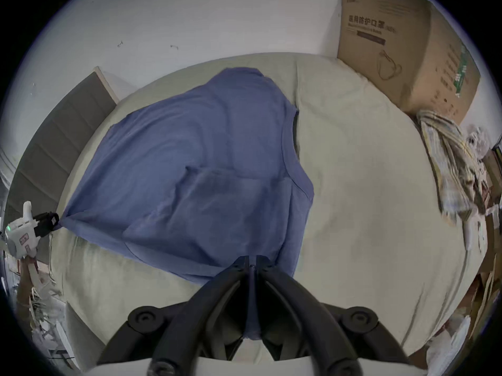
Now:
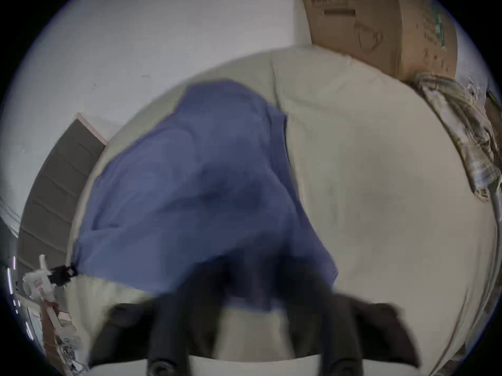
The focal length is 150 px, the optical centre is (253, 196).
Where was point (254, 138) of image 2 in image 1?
[275, 123]
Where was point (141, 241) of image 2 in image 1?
[165, 181]
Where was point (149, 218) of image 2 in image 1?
[175, 165]
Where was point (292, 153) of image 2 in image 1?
[301, 139]
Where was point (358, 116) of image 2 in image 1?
[354, 127]
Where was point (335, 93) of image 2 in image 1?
[342, 106]
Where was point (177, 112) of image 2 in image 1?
[211, 88]
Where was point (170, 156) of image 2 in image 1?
[202, 120]
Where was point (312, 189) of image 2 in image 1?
[311, 164]
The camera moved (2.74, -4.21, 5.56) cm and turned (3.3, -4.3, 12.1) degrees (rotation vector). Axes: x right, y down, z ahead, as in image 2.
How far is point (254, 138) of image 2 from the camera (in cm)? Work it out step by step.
In image 1: (275, 123)
Lens distortion: too large to triangulate
Depth: about 17.7 cm
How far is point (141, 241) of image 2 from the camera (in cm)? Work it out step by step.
In image 1: (165, 181)
Lens distortion: too large to triangulate
Depth: about 15.4 cm
